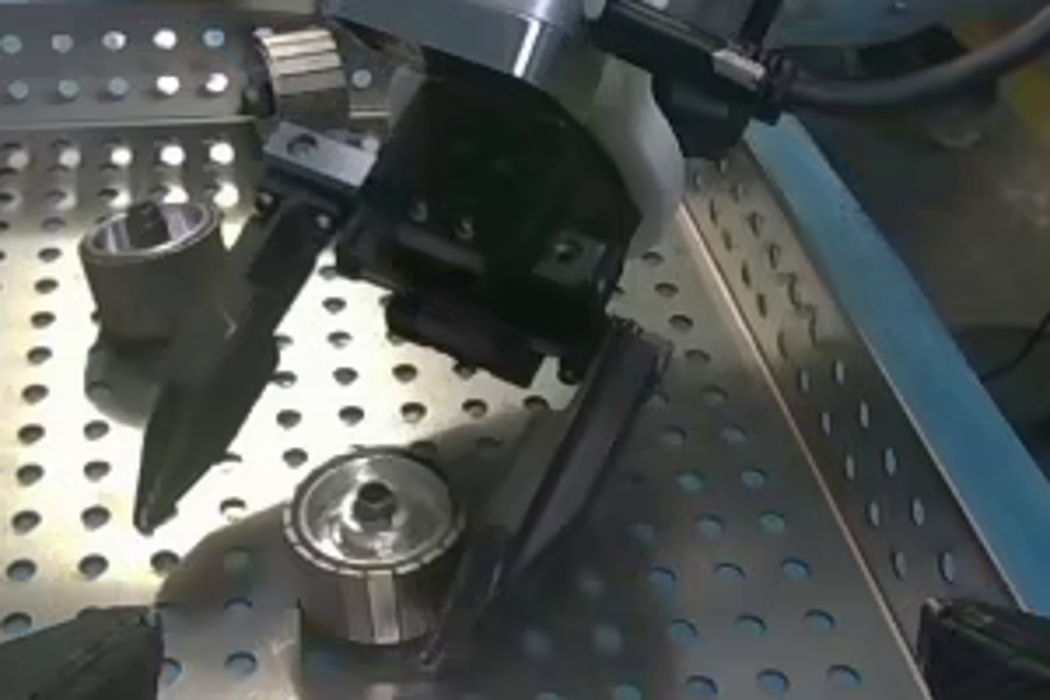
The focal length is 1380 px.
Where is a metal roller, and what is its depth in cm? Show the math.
Location: (372, 523)
Edges: (345, 639), (392, 453)
Span in the image = √((392 - 345)² + (639 - 453)²) = 192 px
Physical span ≈ 3.8 cm
Distance from the camera = focal length × physical span / span in the image = 1380 × 3.8 / 192 = 27.3 cm
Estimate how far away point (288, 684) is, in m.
0.262
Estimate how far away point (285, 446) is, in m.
0.314
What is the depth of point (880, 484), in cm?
28.7
